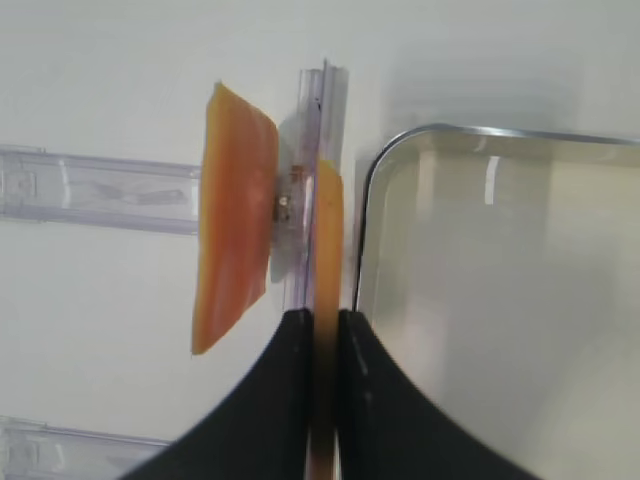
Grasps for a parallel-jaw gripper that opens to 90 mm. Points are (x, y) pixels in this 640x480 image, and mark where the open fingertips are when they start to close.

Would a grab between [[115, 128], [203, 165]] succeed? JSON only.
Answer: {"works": false, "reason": "finger_hits_object"}

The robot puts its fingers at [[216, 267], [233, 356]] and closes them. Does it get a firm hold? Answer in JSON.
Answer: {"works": false, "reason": "finger_hits_object"}

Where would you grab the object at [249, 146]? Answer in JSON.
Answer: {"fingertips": [[193, 208], [277, 218]]}

